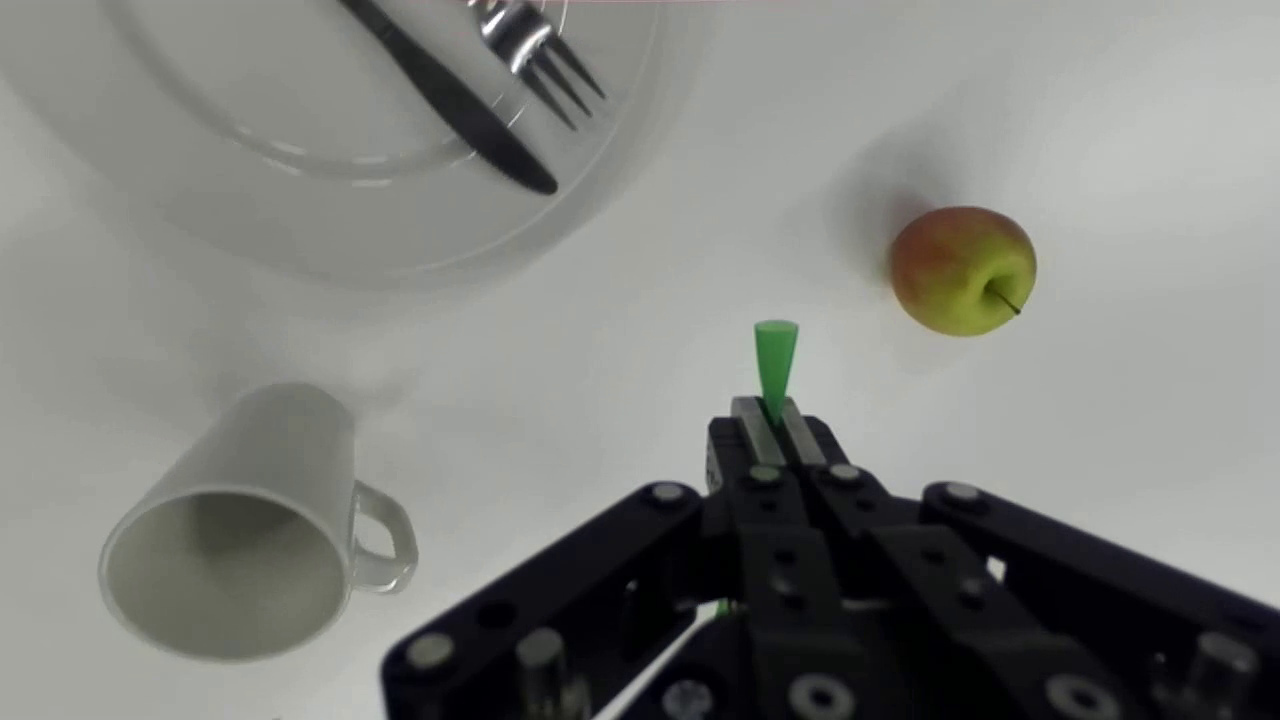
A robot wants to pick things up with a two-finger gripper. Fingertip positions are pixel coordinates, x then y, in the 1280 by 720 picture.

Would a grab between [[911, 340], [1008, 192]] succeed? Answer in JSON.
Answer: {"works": true}

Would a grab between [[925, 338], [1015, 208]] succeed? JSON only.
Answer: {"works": true}

